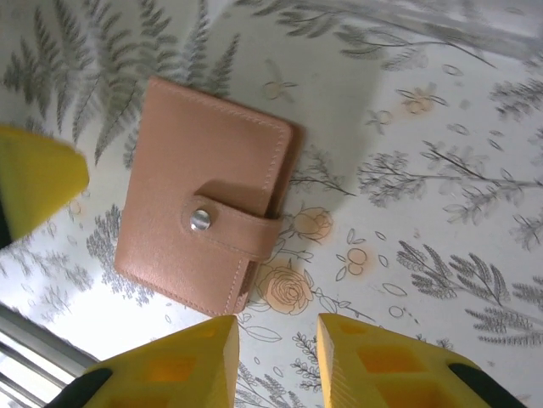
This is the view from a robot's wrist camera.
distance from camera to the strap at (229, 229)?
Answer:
15.0 centimetres or so.
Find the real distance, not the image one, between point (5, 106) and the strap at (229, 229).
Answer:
Looks like 17.5 centimetres.
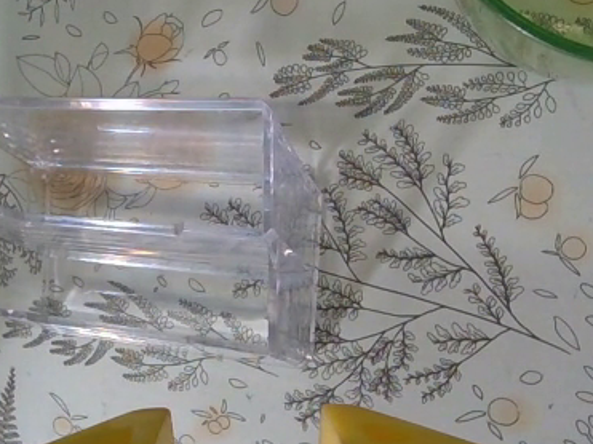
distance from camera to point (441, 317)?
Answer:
20.4 centimetres or so.
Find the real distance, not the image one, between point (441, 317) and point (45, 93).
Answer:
Looks like 16.3 centimetres.
